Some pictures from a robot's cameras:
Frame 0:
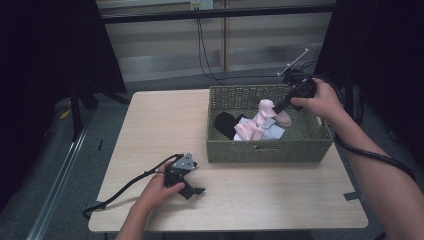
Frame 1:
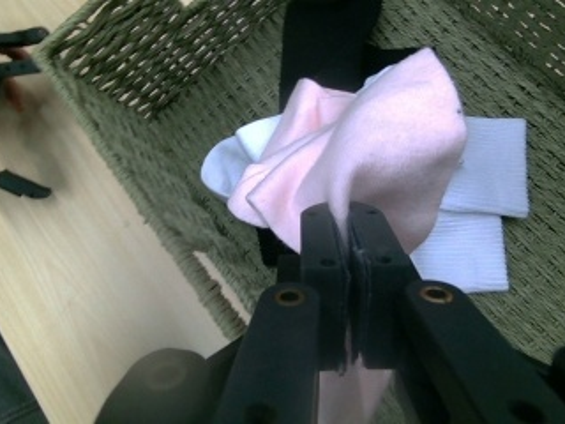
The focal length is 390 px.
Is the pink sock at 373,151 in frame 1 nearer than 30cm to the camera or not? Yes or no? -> Yes
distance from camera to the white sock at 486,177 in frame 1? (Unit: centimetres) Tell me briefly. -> Somewhere near 24.5cm.
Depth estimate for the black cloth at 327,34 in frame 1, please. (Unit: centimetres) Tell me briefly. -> Depth: 28.9cm.
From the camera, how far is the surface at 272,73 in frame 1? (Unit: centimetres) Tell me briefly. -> The camera is 31.2cm from the surface at 272,73 in frame 1.
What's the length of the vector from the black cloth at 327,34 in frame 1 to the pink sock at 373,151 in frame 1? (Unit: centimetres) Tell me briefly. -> Looks like 21.6cm.
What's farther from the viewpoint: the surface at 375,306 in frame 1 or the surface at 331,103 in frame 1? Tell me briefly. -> The surface at 331,103 in frame 1 is farther.
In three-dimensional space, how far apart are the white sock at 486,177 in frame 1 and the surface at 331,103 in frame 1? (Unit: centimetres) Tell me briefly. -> Looks like 11.5cm.
